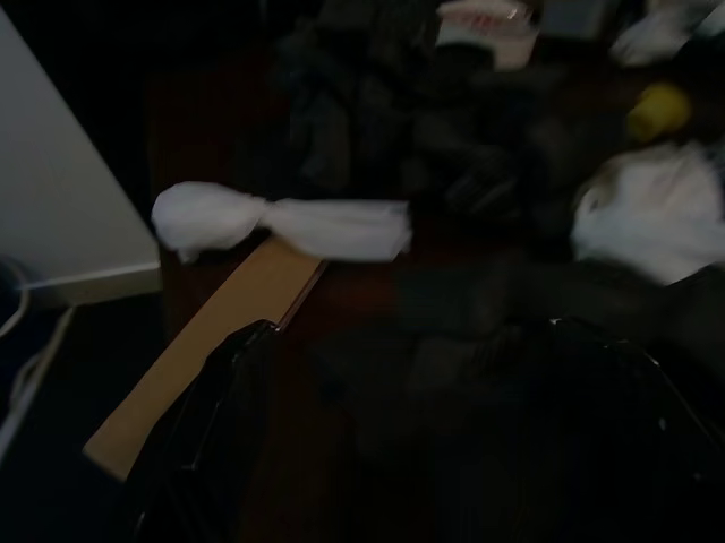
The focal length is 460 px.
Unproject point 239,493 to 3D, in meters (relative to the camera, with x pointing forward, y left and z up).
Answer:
(0.081, 0.024, -0.039)

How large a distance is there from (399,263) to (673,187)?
0.428ft

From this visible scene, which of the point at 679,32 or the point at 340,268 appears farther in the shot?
the point at 679,32

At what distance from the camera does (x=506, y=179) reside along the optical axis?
0.22 metres

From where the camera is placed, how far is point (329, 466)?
0.15 m

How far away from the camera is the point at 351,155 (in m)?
0.26

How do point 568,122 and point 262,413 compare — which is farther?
point 568,122

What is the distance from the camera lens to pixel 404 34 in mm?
258

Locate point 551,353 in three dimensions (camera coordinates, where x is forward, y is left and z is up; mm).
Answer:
(106, -41, -19)

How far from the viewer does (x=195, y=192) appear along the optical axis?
250mm

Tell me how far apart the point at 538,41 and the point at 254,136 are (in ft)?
0.89

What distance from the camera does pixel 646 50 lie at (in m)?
0.37

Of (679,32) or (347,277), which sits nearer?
(347,277)

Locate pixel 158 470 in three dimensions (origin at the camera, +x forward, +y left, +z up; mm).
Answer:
(67, 31, -29)

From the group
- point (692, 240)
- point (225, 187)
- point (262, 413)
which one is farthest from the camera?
point (225, 187)

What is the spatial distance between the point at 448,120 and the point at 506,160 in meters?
0.04

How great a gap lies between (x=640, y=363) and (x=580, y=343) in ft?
0.05

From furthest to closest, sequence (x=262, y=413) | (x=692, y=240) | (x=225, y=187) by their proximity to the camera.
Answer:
(x=225, y=187) > (x=692, y=240) > (x=262, y=413)

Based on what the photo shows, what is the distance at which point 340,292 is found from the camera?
0.723ft

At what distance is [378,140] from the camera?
258mm

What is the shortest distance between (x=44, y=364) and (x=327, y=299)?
1.27 m

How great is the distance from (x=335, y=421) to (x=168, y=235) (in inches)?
5.83

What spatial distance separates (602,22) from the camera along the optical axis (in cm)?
39.0
